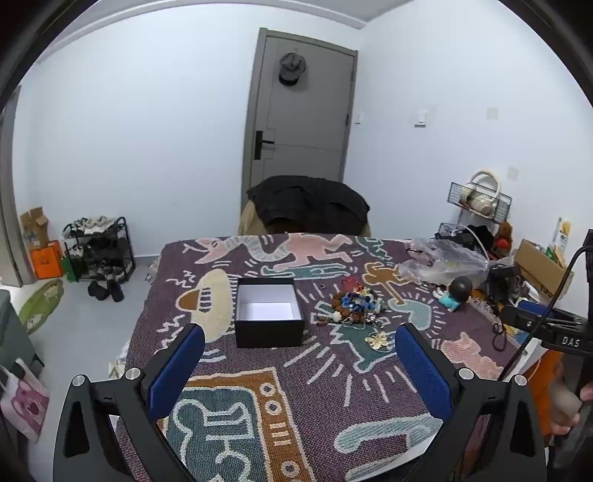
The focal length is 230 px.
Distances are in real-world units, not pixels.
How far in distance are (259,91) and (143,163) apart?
1.058 metres

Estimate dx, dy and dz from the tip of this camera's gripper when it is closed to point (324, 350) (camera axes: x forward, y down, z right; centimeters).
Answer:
(21.7, 11.6, 4.2)

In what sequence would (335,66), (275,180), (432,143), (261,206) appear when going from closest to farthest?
(261,206) → (275,180) → (432,143) → (335,66)

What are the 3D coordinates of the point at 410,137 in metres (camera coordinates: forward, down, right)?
(1.133, -0.734, 0.684)

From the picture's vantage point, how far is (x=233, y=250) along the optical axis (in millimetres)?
606

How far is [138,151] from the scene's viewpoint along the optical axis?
1296 millimetres

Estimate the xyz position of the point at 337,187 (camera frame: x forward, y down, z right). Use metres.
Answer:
(0.914, -0.295, 0.161)

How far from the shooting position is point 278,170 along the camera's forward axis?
1760 millimetres

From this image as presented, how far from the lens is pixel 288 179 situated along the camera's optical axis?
0.887 m

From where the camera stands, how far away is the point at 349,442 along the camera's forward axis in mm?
208

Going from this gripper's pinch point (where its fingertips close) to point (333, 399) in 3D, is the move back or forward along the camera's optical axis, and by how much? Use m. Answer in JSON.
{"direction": "forward", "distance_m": 0.136}

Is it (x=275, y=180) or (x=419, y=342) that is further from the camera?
(x=275, y=180)

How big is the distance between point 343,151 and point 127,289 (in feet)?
7.146

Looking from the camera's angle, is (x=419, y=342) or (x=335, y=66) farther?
(x=335, y=66)

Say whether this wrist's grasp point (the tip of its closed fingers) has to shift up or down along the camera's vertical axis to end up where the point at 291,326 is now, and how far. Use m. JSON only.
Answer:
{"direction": "down", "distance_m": 0.065}

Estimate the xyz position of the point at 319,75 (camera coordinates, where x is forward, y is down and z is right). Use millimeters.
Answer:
(1432, -1508, 175)

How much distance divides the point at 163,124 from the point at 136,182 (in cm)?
50.7

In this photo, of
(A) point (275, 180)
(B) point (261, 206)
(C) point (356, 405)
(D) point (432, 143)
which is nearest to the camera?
(C) point (356, 405)

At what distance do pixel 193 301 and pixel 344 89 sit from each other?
2012 mm

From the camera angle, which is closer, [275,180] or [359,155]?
[275,180]

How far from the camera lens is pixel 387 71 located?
44.86 inches

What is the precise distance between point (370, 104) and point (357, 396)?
186.0 centimetres

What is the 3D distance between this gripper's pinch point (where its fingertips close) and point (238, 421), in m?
0.205

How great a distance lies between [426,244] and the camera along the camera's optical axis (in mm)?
628

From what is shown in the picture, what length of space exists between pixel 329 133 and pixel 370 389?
6.307 ft

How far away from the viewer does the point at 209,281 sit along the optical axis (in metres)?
0.477

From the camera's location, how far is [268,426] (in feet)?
0.731
